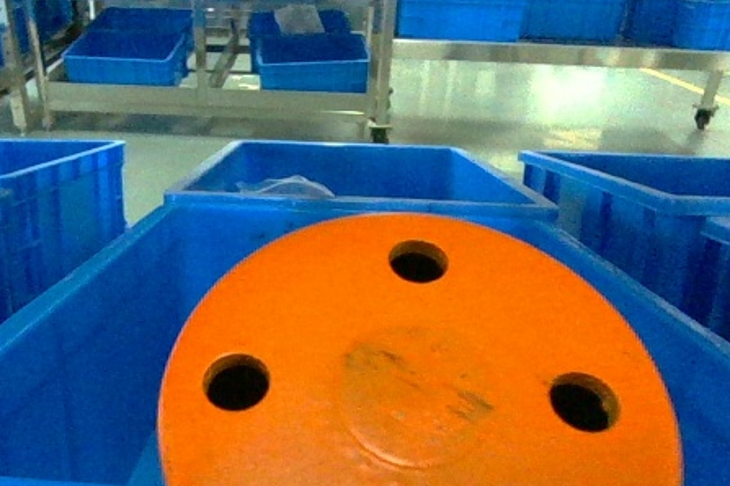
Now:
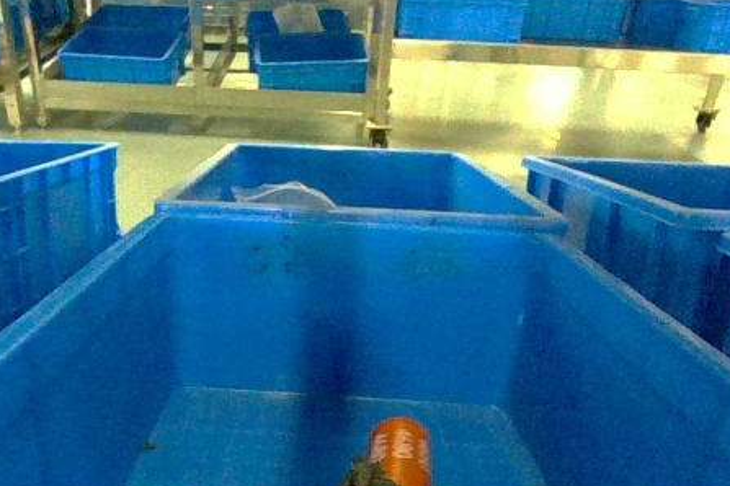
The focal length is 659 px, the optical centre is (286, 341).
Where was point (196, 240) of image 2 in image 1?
[204, 228]
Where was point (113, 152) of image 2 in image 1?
[120, 149]
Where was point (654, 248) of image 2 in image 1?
[642, 233]
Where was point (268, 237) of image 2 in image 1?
[273, 224]
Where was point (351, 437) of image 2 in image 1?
hidden
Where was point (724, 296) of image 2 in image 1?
[708, 277]
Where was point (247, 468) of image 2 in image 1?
hidden
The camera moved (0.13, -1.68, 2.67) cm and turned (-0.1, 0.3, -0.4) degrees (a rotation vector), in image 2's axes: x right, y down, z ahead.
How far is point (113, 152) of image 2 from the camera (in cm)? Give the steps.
Match in image 1: (120, 149)
Lens distortion: small
With the camera's turn undone = (120, 149) rotated by (0.1, -0.3, 0.4) degrees = (118, 146)
Parallax in y = 146 − 152 = -6 px, too small to triangulate
Depth ≈ 95.5 cm
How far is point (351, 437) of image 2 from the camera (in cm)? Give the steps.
Match in image 1: hidden, so can't triangulate
Depth ≈ 51.8 cm
